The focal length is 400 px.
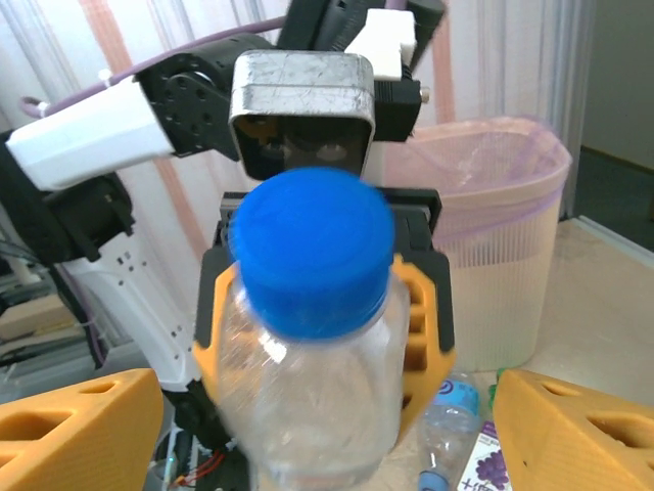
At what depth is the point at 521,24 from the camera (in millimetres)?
711

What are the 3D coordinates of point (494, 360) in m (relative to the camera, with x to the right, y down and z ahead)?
(0.231, 0.160, 0.547)

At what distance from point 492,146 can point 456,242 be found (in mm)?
253

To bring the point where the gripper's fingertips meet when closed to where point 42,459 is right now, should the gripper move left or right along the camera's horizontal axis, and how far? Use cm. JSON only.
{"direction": "left", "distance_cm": 4.2}

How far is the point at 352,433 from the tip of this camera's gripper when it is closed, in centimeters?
1.3

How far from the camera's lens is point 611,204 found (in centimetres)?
227.1

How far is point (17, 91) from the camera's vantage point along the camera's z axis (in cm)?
61.5

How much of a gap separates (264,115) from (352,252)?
7.1 cm

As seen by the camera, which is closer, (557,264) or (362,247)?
(362,247)

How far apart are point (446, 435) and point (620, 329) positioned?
13.12 inches

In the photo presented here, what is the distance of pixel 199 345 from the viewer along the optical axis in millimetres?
140

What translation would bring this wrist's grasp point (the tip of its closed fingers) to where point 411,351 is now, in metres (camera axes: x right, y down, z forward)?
(0.030, 0.005, 0.050)

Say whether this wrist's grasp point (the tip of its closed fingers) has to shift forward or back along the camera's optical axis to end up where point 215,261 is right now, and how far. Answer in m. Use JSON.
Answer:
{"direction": "forward", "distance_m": 0.058}

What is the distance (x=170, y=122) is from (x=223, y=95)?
0.053 m

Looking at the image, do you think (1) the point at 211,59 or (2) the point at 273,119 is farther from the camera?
(1) the point at 211,59

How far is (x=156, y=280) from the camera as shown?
0.456 meters

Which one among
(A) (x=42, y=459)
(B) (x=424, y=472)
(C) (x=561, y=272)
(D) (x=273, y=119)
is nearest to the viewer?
(A) (x=42, y=459)

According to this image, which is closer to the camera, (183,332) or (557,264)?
(183,332)

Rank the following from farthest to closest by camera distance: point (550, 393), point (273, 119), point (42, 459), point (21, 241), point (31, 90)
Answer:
point (31, 90), point (21, 241), point (273, 119), point (550, 393), point (42, 459)

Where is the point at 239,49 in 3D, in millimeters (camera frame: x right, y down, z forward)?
(-52, -118, 244)

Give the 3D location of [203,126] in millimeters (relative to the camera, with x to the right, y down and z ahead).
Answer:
(-74, -71, 245)

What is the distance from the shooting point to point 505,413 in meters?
0.089

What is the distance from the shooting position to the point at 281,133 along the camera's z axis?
13.5 centimetres

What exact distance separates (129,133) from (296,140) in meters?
0.198

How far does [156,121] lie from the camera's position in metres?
0.264

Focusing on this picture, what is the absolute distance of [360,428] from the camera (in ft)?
0.315

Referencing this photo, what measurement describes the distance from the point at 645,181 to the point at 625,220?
19.58 inches
